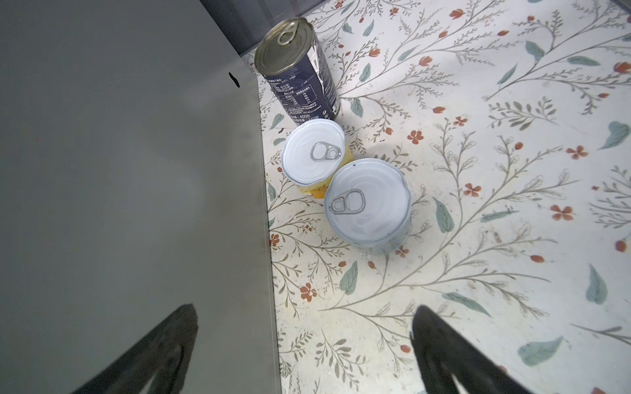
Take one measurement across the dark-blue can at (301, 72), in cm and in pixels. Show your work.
True size ≈ 7.0 cm
Opposite edges: (270, 84), (327, 63)
Apparent size = √((327 - 270)² + (84 - 63)²) = 61 px
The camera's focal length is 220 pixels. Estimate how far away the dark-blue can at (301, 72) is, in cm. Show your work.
Distance from the camera = focal length · true size / apparent size = 220 · 7.0 / 61 = 25.2 cm
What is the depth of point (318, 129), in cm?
24.5
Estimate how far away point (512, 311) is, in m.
0.177
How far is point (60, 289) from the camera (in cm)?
10.5
